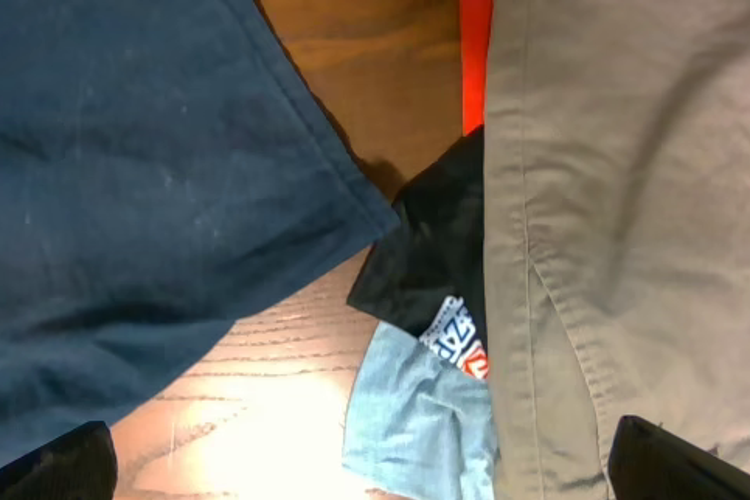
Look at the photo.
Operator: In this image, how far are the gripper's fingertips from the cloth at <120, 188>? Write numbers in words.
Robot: twenty-four centimetres
